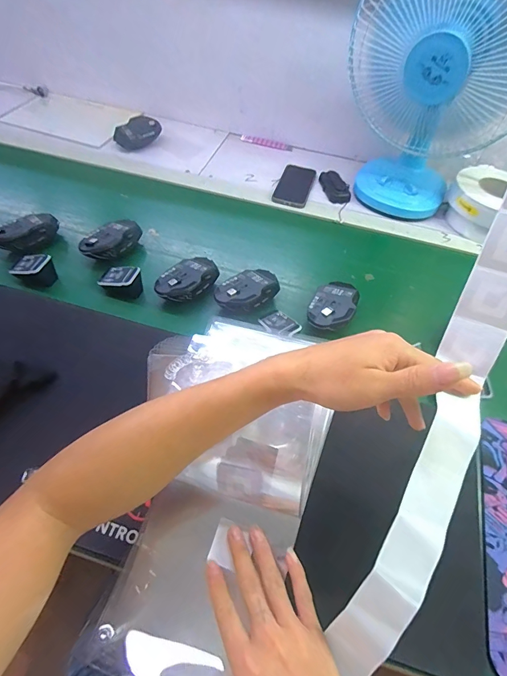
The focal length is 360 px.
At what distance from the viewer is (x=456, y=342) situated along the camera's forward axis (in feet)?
0.990

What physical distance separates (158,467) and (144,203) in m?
0.684

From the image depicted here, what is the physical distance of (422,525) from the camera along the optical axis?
27.1 cm

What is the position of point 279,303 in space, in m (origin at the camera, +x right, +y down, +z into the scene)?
(0.046, -0.061, 0.638)

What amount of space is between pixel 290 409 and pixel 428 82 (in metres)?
0.579

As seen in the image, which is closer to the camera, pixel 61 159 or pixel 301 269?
pixel 301 269

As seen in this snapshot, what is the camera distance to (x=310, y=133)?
912 mm

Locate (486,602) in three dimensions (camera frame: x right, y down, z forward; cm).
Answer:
(25.8, 29.2, 40.0)

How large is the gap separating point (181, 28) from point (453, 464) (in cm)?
106.8

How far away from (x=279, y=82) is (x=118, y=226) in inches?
21.22

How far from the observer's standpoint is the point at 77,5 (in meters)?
0.915

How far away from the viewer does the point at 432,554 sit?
0.887 feet

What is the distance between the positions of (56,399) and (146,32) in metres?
0.918

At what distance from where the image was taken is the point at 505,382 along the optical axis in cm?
87.7

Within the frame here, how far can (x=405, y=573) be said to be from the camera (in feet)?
0.882

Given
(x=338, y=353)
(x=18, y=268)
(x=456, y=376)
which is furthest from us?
(x=18, y=268)

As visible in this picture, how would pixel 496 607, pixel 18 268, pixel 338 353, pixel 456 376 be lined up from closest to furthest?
pixel 456 376, pixel 338 353, pixel 496 607, pixel 18 268

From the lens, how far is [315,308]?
1.940ft

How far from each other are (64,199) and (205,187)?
32.9 cm

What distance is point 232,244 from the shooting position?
0.734 metres

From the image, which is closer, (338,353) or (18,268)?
(338,353)

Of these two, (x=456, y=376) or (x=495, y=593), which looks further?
(x=495, y=593)

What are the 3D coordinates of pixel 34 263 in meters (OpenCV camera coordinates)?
(-0.371, -0.127, 0.618)
